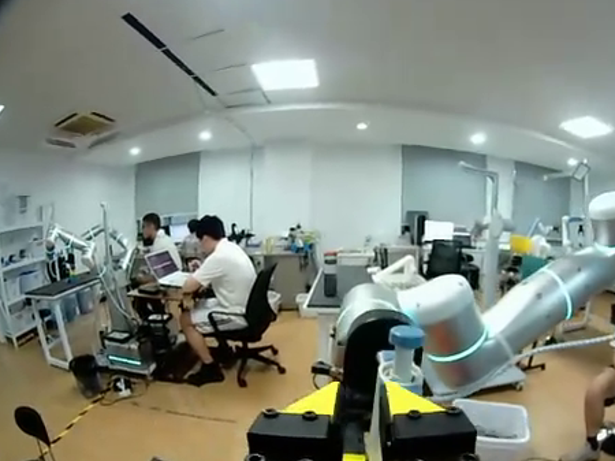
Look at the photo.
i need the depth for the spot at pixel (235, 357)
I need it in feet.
~7.7 ft
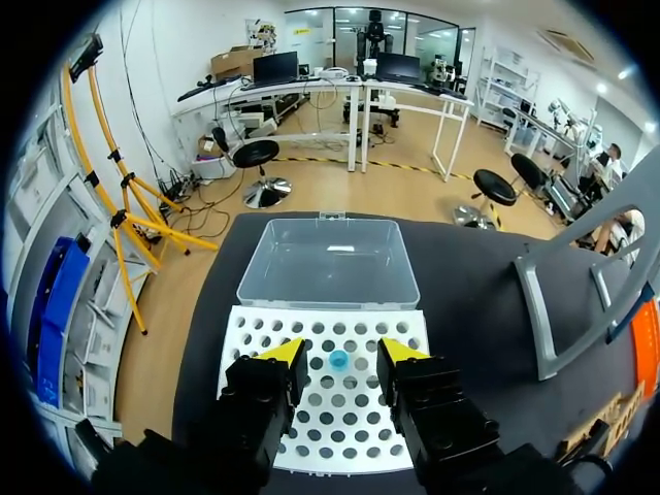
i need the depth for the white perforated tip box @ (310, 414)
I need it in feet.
~0.3 ft
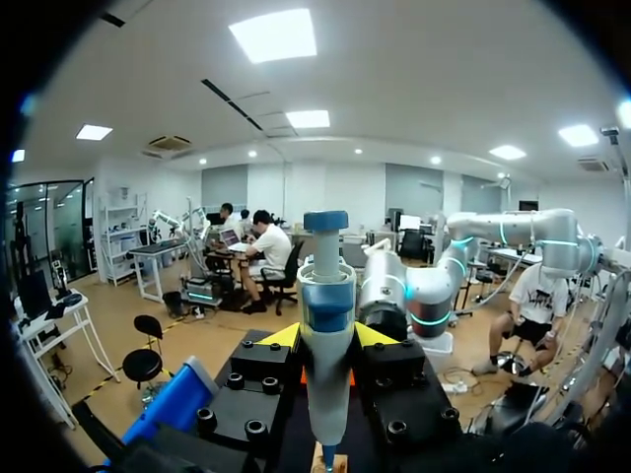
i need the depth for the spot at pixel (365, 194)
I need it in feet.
~17.1 ft
